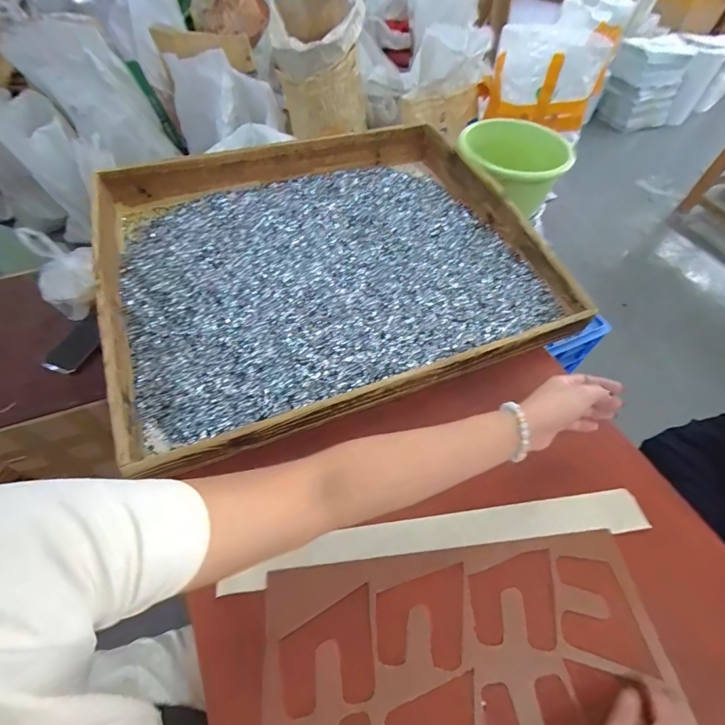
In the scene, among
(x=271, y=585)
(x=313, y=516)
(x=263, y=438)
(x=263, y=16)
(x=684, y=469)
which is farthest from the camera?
(x=263, y=16)

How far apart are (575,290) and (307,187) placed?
569 millimetres

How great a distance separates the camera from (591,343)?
1081 millimetres

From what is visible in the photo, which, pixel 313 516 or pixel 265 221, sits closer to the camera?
pixel 313 516

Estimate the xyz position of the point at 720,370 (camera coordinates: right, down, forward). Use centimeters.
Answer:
(153.5, 3.2, 160.6)

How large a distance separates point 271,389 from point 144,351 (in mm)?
202

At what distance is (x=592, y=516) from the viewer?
1.533ft

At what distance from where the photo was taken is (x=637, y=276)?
1839 mm

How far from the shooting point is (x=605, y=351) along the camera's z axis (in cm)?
187.4

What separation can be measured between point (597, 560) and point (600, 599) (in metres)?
0.040

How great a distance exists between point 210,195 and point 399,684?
2.820 ft

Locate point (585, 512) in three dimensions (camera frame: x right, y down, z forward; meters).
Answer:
(0.280, 0.188, 0.470)

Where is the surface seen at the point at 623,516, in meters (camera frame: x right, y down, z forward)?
(0.324, 0.191, 0.464)

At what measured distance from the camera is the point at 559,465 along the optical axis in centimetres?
49.3

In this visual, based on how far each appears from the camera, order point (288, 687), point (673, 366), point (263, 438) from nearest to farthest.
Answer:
point (288, 687)
point (263, 438)
point (673, 366)

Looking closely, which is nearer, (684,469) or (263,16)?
(684,469)

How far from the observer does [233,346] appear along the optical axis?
1.836 feet

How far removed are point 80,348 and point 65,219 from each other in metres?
1.276

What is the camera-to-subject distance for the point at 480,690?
371 mm

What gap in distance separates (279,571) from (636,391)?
6.397 ft

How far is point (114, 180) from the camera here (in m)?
0.679

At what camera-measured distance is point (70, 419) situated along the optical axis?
70.5cm

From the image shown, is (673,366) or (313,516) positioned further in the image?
(673,366)
